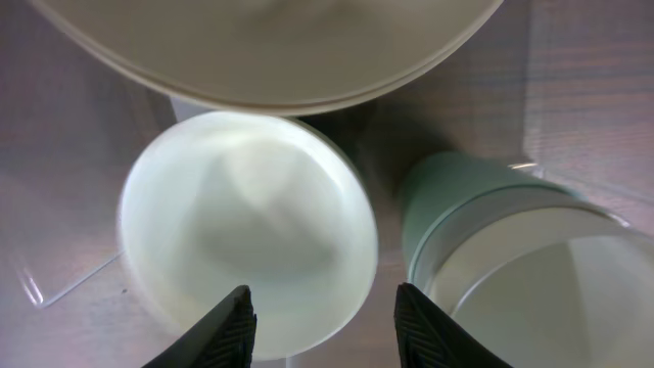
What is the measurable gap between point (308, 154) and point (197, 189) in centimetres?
6.9

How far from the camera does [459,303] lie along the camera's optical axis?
0.098 meters

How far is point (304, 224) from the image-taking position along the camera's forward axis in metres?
0.208

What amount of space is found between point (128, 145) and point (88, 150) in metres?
0.027

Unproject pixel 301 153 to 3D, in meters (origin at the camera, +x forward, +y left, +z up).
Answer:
(0.194, 0.015, 0.018)

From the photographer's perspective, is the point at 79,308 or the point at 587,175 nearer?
the point at 587,175

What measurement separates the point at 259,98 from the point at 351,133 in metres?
0.091

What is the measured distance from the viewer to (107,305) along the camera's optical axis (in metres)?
0.253

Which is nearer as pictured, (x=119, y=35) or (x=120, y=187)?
(x=119, y=35)

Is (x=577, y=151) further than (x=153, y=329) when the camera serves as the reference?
No

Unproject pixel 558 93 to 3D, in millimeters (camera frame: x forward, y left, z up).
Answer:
(193, -135, 54)

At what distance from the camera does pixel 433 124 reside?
0.201 m

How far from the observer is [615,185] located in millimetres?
212

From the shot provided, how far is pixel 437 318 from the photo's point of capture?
0.234ft

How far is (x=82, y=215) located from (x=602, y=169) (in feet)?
1.134

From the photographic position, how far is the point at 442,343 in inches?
2.42

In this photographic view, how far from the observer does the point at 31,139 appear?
0.686 ft

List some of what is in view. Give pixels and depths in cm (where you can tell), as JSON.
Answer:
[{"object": "wide cream bowl", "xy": [267, 51]}, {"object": "small pale round bowl", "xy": [245, 230], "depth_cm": 21.0}, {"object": "pale green cup", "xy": [456, 187]}]
